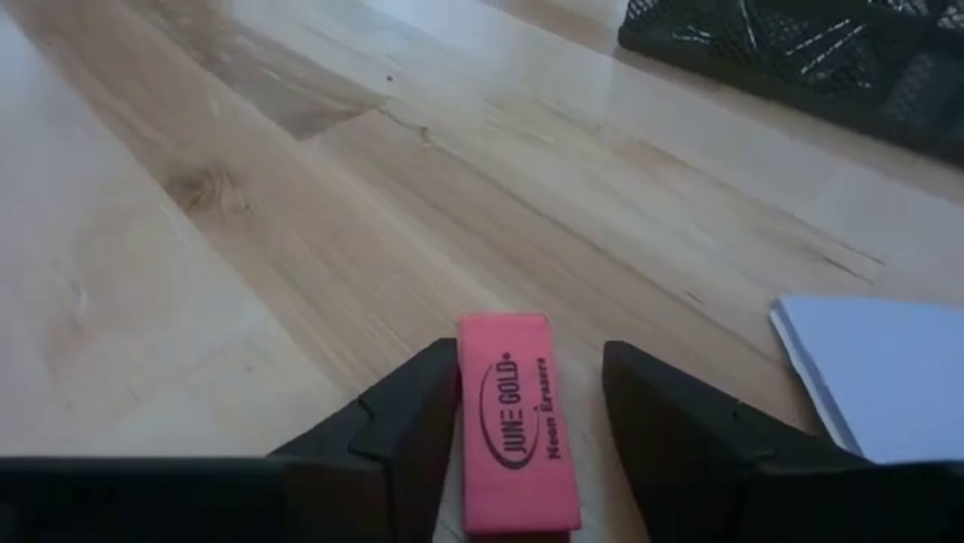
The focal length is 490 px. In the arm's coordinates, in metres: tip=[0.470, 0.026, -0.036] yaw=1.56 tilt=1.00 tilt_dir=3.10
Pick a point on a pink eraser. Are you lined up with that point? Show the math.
Pink eraser: at (514, 423)
Spot straight below the gripper: (530, 356)
Error right in the image ≈ -0.007 m
Error up in the image ≈ -0.022 m
Image right, in the arm's axes = (cos(yaw), sin(yaw)) = (cos(1.56), sin(1.56)) = (0.011, 1.000)
Image up, in the arm's axes = (-sin(yaw), cos(yaw)) = (-1.000, 0.011)
Move = error right × image right + error up × image up = -0.007 × (0.011, 1.000) + (-0.022) × (-1.000, 0.011) = (0.022, -0.007) m
New position = tip + move = (0.470, 0.026) + (0.022, -0.007) = (0.492, 0.019) m
Length of the move = √(0.022² + (-0.007)²) = 0.023 m
Lined up (within 0.02 m)? 0.023 ≥ 0.02, so no
